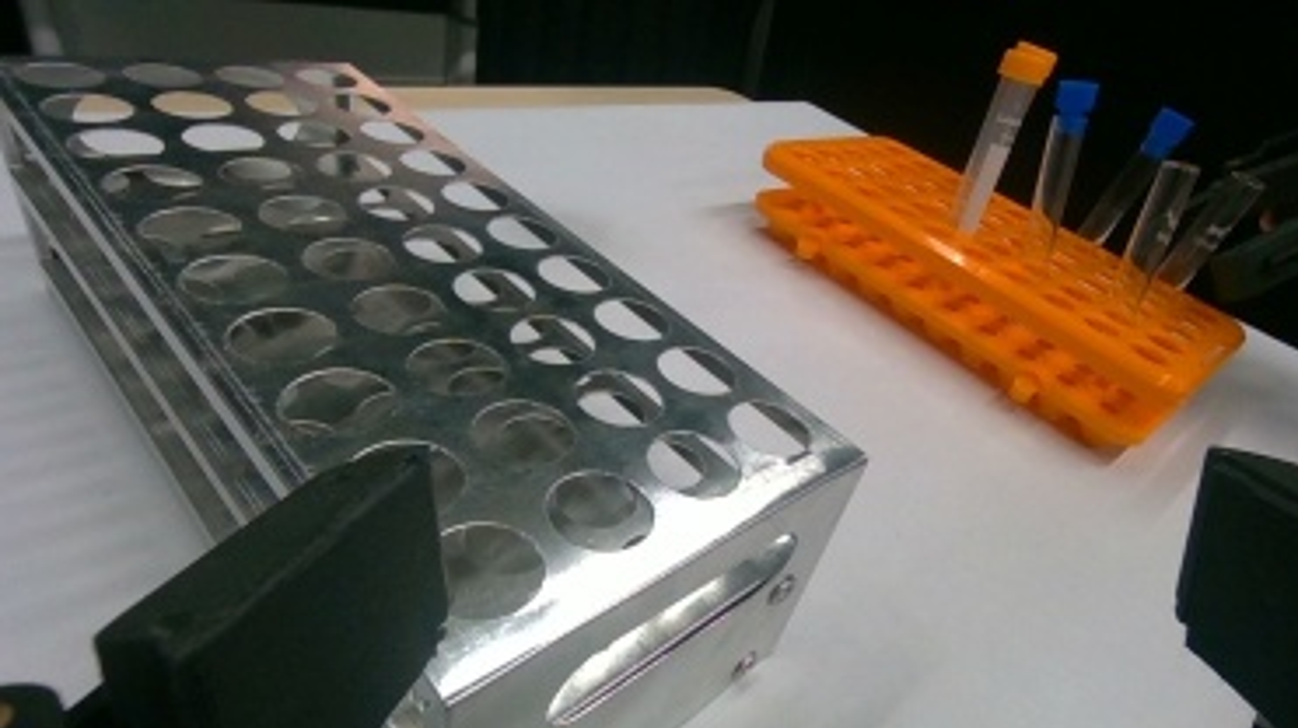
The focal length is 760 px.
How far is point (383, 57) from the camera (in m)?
1.653
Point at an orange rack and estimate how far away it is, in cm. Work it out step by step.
Location: (1023, 306)
Edge pixels: (784, 180), (1188, 397)
Size in the image = √((1188 - 784)² + (397 - 180)²) = 459 px
Real size ≈ 22.0 cm
Depth = focal length · real size / size in the image = 760 · 22.0 / 459 = 36.4 cm
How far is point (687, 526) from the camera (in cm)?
13.5
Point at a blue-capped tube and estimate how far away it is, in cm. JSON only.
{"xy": [1170, 127], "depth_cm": 35.4}
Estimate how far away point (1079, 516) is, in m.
0.298
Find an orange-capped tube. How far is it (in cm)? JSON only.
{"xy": [1026, 61], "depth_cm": 34.1}
